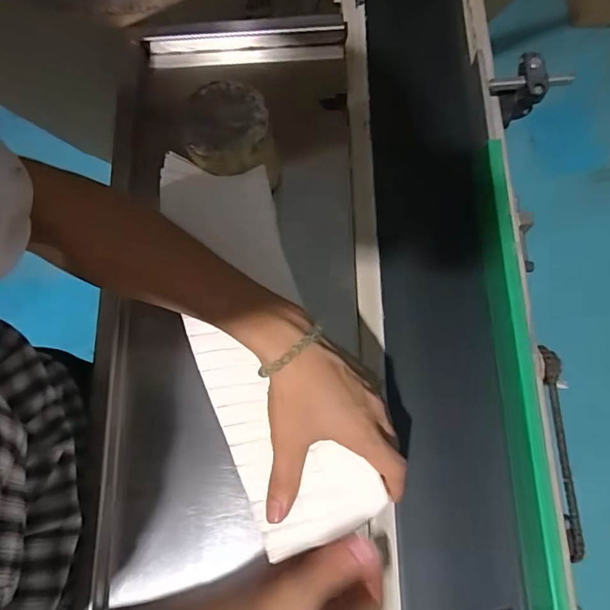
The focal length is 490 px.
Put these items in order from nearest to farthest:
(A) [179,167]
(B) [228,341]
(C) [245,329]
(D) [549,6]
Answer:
(C) [245,329], (B) [228,341], (A) [179,167], (D) [549,6]

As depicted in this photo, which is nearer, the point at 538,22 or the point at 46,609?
the point at 46,609

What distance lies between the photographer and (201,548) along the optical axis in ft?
1.402

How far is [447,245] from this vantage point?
0.532 meters

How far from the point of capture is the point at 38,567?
34.8cm

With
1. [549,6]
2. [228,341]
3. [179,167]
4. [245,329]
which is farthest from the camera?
[549,6]

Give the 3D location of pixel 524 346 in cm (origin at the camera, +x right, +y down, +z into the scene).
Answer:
(22.8, 4.3, 51.3)

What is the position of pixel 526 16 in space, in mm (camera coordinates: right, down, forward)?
(673, -875, 1500)

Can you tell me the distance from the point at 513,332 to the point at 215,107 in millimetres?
369

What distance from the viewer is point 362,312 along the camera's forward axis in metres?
0.484

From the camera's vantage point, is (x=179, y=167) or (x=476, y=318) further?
(x=476, y=318)

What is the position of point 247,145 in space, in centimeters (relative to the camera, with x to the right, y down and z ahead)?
(-4.9, -13.6, 42.1)

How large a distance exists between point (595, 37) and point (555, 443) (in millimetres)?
1533

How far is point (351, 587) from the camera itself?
348 millimetres

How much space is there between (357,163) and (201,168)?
0.182m

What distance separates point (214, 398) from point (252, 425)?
0.038 metres

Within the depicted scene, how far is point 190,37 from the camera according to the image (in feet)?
1.790

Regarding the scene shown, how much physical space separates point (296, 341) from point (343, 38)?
0.399 meters

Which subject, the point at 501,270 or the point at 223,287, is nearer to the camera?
the point at 223,287

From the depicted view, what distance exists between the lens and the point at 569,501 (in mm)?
486

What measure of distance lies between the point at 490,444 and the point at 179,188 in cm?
42.8

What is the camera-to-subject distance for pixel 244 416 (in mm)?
386

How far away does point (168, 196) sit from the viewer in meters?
0.448
